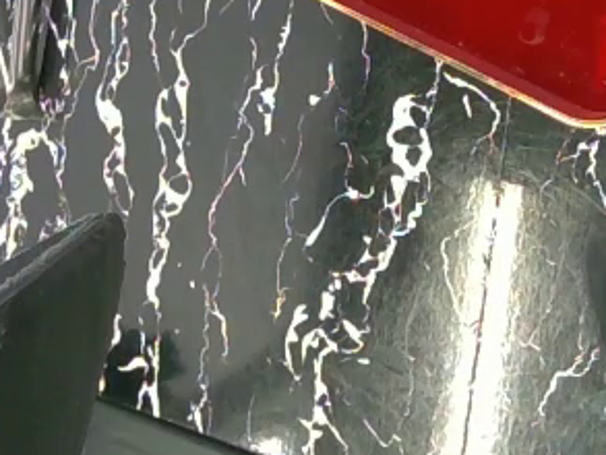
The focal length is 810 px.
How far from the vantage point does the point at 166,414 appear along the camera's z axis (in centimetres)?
50.1

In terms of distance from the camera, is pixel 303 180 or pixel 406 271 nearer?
pixel 406 271

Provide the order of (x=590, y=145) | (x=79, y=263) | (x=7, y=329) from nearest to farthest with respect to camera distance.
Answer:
(x=7, y=329) → (x=79, y=263) → (x=590, y=145)

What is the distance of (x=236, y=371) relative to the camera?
47.2 centimetres

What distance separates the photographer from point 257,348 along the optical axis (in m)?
0.464

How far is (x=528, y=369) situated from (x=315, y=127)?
168mm

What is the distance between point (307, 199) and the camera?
446mm

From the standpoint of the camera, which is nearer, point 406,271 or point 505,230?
point 505,230

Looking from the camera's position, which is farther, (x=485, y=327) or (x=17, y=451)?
(x=485, y=327)

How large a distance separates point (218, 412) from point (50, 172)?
20.6 centimetres

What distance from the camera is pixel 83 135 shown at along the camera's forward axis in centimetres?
54.5

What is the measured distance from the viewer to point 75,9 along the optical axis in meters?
0.552

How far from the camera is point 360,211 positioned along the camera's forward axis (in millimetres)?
428

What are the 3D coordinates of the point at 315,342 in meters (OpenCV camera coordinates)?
(0.007, 0.060, 0.443)

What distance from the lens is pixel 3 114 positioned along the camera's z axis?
0.593m

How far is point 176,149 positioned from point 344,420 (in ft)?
0.620

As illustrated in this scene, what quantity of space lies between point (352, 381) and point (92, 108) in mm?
254

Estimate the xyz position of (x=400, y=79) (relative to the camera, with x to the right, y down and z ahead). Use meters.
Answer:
(0.051, -0.077, 0.415)

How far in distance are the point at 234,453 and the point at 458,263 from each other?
0.174 meters

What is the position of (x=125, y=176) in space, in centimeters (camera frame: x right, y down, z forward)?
(-11.2, -3.3, 52.4)

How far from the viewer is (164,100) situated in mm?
505

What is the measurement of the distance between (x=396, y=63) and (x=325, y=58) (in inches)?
1.73

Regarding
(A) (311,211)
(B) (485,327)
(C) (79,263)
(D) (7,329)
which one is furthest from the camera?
(A) (311,211)
